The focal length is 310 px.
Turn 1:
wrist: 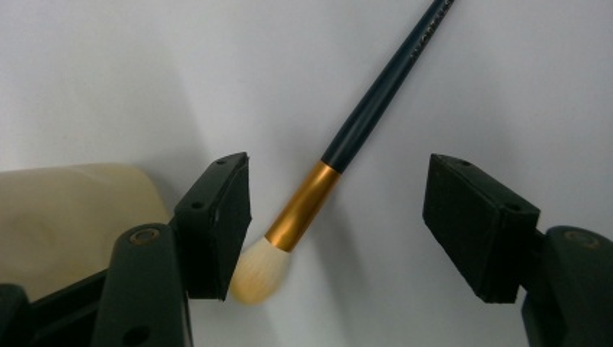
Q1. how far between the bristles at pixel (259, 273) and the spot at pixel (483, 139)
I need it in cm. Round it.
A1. 12 centimeters

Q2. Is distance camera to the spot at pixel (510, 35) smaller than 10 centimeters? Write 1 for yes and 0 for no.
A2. 0

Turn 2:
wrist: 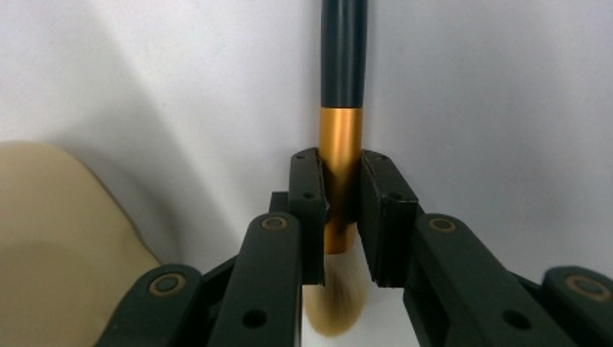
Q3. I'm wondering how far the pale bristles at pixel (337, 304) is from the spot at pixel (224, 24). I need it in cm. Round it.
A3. 9 centimeters

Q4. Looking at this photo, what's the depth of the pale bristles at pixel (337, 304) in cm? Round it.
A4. 10 centimeters

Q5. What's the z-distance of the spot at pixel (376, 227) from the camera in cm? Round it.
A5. 8 centimeters

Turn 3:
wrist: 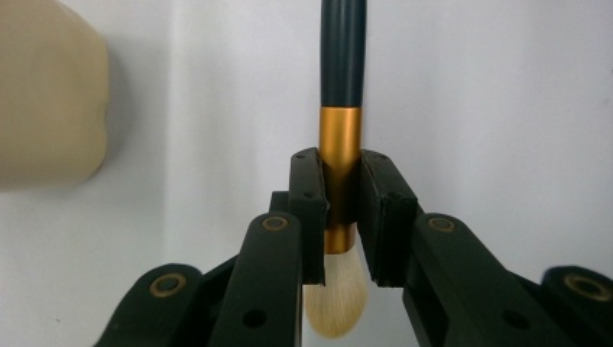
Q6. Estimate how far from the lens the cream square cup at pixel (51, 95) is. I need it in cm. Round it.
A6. 12 centimeters

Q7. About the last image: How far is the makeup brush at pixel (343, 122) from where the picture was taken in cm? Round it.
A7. 8 centimeters

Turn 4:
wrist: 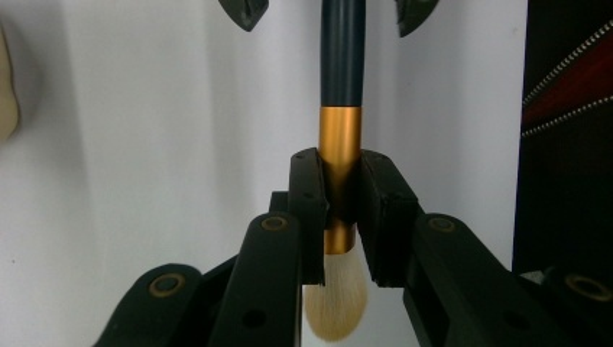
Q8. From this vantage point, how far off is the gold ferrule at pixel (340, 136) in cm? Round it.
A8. 8 centimeters

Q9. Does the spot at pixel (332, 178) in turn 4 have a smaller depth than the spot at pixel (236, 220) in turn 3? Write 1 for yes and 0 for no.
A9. 1

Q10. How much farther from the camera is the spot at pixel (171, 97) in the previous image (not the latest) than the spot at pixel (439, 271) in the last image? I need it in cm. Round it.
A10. 11 centimeters

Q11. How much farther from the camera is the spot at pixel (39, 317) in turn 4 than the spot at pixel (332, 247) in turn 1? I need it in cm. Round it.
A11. 5 centimeters

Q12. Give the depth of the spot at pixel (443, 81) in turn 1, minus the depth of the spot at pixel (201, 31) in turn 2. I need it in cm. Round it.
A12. 5 centimeters

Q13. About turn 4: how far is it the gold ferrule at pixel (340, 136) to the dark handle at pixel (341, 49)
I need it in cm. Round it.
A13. 2 centimeters

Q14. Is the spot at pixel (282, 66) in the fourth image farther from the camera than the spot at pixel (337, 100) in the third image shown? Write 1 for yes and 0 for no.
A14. 1

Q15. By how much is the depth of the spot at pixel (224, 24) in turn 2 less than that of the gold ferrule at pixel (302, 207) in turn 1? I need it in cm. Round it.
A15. 5 centimeters

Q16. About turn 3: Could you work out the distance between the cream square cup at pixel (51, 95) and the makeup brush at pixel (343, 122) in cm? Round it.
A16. 11 centimeters

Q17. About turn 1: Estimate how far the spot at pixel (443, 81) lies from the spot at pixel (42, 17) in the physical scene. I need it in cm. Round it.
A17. 20 centimeters

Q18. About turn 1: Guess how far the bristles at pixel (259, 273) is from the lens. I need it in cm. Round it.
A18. 15 centimeters

